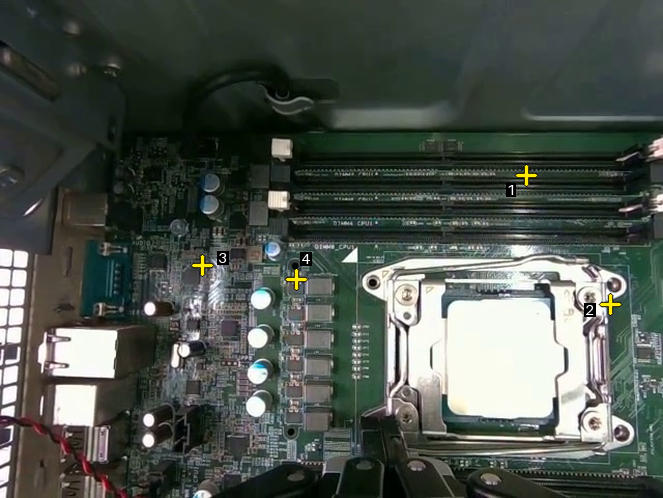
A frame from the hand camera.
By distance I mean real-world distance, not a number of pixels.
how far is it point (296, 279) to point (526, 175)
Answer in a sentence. A straight line from point (296, 279) to point (526, 175) would be 102 mm long.
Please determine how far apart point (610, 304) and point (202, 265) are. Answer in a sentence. From point (610, 304) to point (202, 265) it is 164 mm.
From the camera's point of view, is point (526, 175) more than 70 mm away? Yes.
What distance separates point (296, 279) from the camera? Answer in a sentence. The depth of point (296, 279) is 167 mm.
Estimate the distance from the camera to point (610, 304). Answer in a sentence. The camera depth at point (610, 304) is 159 mm.
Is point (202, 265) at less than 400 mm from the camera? Yes.
